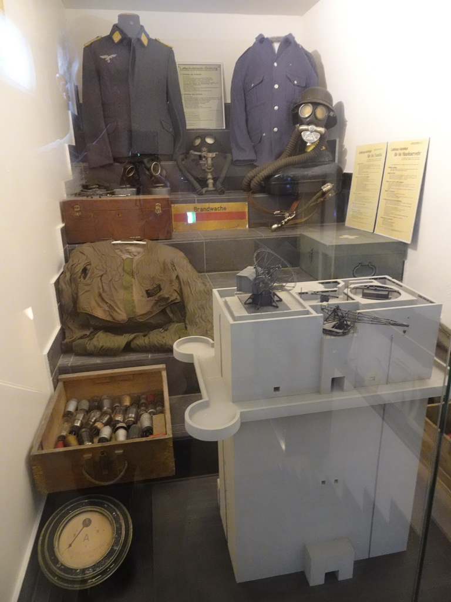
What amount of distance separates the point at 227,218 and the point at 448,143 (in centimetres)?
74

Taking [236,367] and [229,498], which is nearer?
[236,367]

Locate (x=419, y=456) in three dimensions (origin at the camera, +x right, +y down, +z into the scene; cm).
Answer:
(48, 38, 95)

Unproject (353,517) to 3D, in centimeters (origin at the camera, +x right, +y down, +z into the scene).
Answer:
(33, 55, 99)

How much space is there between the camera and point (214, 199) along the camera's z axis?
4.84 feet

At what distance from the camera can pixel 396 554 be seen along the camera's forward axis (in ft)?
3.32

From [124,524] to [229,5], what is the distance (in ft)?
5.00

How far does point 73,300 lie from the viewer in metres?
1.50

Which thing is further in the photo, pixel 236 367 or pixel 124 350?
pixel 124 350

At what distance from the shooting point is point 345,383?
860mm

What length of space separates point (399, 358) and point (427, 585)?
42 centimetres

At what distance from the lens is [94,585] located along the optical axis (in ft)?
3.13

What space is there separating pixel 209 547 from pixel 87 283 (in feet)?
3.27

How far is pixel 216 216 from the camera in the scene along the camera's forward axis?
1.48 m

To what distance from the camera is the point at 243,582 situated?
3.21 ft

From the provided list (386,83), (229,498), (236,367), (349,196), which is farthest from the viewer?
(349,196)

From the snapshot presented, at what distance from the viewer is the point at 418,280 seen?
3.90 ft

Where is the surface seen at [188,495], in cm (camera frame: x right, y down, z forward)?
(-12, 62, 124)

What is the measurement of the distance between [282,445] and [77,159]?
1.22 metres

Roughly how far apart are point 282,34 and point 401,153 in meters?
0.52

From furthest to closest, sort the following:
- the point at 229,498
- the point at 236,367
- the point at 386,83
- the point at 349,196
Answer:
the point at 349,196
the point at 386,83
the point at 229,498
the point at 236,367

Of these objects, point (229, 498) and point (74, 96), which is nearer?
point (229, 498)

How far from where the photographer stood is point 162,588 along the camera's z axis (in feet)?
3.14
